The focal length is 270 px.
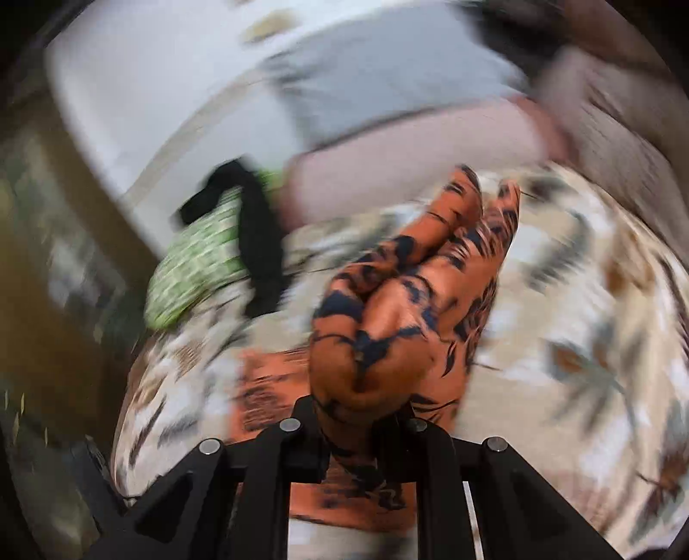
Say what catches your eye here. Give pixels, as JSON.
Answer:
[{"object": "orange cloth", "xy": [400, 310]}]

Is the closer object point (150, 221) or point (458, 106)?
point (458, 106)

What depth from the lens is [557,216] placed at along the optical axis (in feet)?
1.148

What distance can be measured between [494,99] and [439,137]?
221mm

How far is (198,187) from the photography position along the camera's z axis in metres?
0.912

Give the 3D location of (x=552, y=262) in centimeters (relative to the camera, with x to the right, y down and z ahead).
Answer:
(30.3, -6.0, 30.6)

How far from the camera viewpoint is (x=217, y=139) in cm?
77.1

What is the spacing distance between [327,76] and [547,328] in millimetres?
759

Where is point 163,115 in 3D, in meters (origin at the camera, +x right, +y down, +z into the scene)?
(-0.763, -0.767, 0.675)

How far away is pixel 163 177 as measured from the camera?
0.875 m

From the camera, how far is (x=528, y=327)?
27.0 centimetres

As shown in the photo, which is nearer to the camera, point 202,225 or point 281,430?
point 281,430

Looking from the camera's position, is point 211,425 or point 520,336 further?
point 211,425

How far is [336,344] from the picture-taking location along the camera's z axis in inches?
2.42

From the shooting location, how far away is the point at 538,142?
41.0 cm

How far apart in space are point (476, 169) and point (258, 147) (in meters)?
0.726

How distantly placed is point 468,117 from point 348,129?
0.317 metres

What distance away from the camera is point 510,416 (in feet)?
0.707
